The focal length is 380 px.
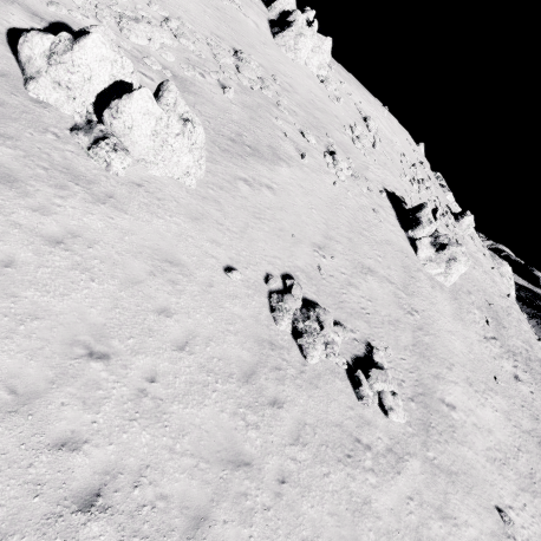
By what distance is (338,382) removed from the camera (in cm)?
1356

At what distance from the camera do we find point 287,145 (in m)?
24.1

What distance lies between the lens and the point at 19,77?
40.1 ft

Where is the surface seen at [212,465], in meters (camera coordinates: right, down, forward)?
(-1.34, 4.45, 8.29)

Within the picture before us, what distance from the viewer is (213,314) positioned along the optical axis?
11.4 m

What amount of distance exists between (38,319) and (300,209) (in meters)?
14.7

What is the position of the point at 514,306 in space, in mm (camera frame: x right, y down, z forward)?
(30009, 4634, 49602)

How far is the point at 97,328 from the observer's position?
8.52m

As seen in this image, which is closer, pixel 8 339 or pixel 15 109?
pixel 8 339

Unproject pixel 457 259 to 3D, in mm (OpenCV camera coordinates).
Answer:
(13880, -745, 29735)

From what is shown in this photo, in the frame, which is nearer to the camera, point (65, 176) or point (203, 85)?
point (65, 176)

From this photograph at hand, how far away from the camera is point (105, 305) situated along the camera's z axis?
9.06m

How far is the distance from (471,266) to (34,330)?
150ft

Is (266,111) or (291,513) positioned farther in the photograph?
(266,111)

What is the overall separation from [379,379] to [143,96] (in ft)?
42.7

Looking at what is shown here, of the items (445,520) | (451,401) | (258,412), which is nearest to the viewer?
(258,412)

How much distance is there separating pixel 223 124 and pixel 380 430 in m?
16.1

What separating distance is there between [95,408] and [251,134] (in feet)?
58.2

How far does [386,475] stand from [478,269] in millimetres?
40489

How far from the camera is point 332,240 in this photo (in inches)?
814

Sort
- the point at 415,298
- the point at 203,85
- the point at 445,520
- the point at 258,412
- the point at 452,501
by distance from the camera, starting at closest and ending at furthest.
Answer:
the point at 258,412
the point at 445,520
the point at 452,501
the point at 203,85
the point at 415,298

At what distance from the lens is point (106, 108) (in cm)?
1246

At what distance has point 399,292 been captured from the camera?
22.8m
